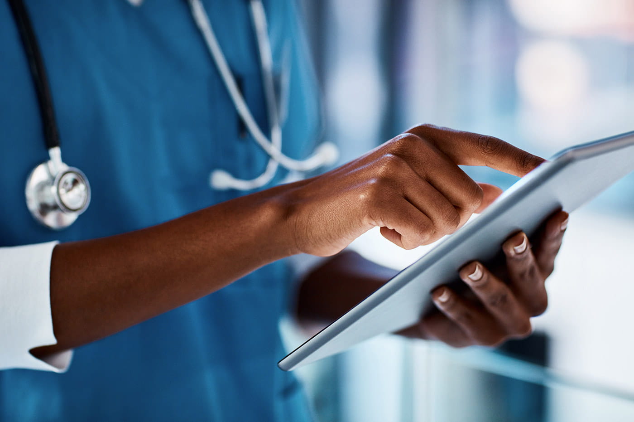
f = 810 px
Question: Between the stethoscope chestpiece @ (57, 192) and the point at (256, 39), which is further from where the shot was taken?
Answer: It's the point at (256, 39).

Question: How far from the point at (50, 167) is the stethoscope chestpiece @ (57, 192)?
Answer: Straight line: 2 centimeters.

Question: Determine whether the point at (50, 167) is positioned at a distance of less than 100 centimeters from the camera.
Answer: Yep.

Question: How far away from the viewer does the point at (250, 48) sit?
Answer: 82 centimeters, roughly.

